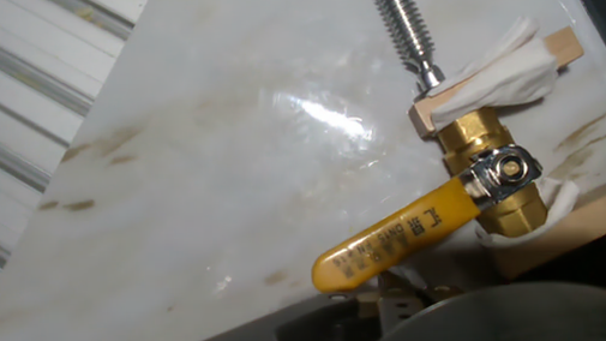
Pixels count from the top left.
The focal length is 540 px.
Between point (319, 49) and point (342, 286), the more distant from the lens is point (319, 49).
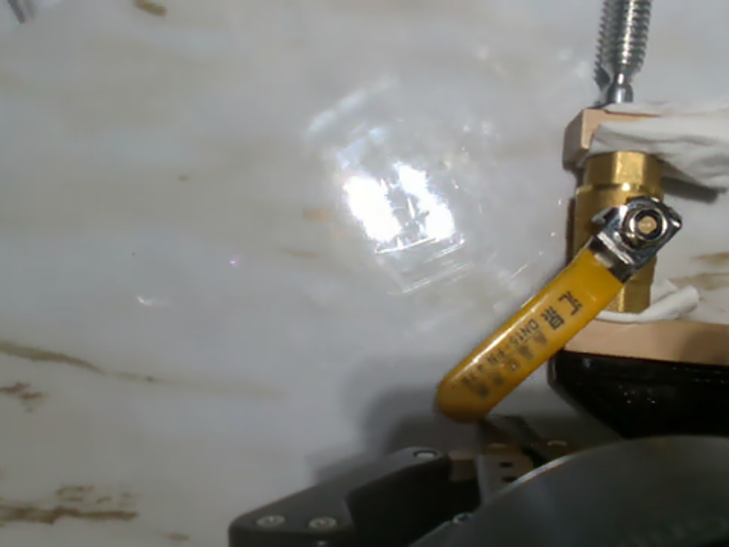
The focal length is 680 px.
Between point (523, 139) and point (599, 251), the more distant from the lens is point (523, 139).
